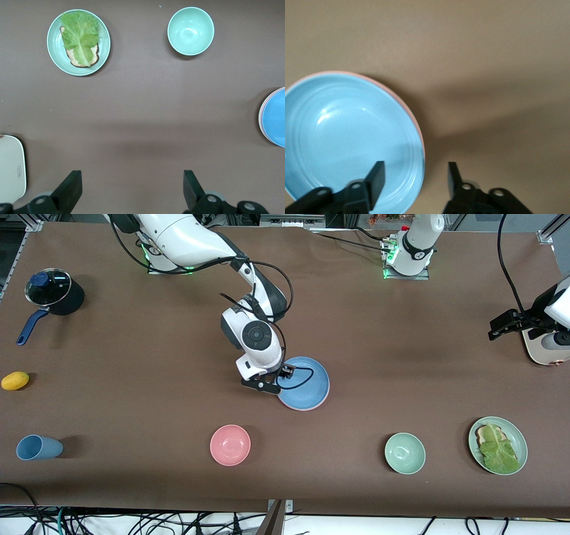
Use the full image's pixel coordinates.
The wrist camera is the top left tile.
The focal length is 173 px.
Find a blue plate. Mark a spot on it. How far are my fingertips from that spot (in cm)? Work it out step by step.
Where the fingertips would meet: at (133, 174), depth ~ 16.4 cm
Blue plate: at (273, 118), depth ~ 55.3 cm
Forward = object depth - fingertip depth = 55.3 - 16.4 = 38.9 cm
Right of the fingertips ~ 43.0 cm
Down from the fingertips ~ -3.0 cm
Straight-line distance = sqrt(forward**2 + right**2 + down**2) = sqrt(38.9**2 + 43.0**2 + (-3.0)**2) = 58.1 cm
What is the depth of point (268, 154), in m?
0.58
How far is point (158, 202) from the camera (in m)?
0.62
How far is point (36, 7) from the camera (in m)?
0.55
